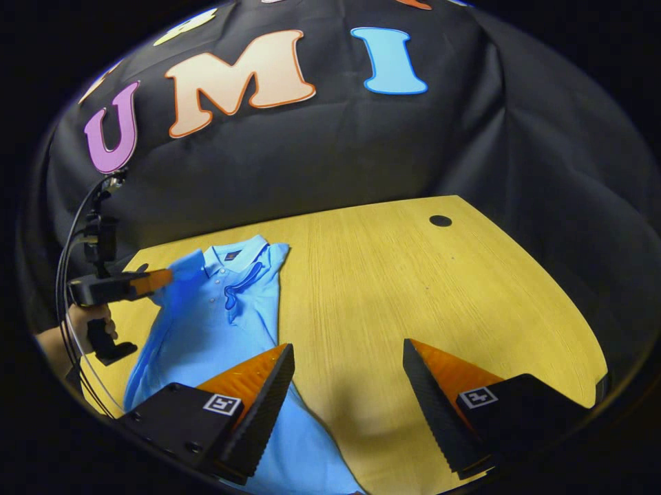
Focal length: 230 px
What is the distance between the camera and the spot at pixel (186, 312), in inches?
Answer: 13.0
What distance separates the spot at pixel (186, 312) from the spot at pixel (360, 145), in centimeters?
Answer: 54.8
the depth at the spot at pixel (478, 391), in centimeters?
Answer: 5.8
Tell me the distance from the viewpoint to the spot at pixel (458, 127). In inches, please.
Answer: 17.4
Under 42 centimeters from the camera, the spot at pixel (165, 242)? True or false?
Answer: False
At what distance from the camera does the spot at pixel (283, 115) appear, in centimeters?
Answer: 40.3
